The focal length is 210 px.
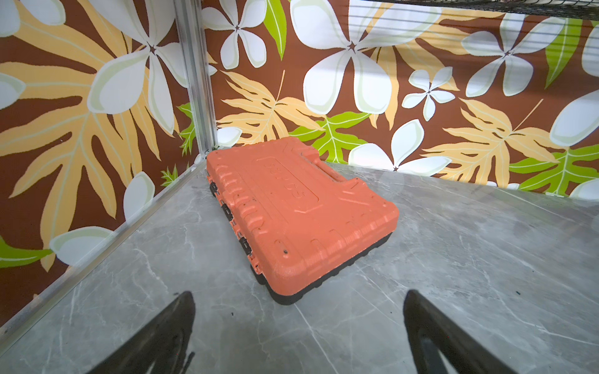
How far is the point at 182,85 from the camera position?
44.6cm

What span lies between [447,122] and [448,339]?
1.625 ft

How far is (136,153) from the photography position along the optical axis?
1.164 ft

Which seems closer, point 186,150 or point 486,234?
point 486,234

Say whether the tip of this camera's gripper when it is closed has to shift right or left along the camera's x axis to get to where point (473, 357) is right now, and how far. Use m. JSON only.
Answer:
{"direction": "right", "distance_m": 0.051}

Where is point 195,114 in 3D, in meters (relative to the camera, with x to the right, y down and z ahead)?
(-0.240, -0.153, 0.492)

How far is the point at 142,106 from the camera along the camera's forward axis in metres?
0.35

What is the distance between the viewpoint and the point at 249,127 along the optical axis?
20.65 inches

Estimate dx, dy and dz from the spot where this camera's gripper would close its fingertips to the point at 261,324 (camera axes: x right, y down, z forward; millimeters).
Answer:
(-35, 78, 112)

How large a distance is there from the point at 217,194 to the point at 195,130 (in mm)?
273

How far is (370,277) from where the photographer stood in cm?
25.6

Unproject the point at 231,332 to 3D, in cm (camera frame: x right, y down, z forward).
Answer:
(-6.4, 13.1, 19.9)

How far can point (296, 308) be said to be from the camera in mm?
221

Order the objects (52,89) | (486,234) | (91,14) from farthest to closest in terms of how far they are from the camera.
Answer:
(486,234)
(91,14)
(52,89)

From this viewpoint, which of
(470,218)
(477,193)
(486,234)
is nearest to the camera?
(486,234)

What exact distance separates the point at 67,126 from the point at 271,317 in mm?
319

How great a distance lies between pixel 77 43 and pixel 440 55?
0.55 meters

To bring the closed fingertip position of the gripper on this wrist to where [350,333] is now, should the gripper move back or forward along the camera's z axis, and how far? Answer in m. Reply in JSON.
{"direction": "forward", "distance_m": 0.112}

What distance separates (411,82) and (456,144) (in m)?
0.17

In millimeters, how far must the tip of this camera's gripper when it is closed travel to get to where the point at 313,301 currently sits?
151

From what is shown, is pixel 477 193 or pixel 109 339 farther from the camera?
pixel 477 193

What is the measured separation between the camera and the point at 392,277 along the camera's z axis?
10.22 inches

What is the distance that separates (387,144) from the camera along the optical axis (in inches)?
19.29

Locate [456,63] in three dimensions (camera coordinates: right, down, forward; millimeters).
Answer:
(298, -214, 394)

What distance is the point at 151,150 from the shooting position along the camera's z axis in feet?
1.27

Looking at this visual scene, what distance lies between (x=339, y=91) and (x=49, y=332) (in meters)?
0.51

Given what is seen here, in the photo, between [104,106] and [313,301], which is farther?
[104,106]
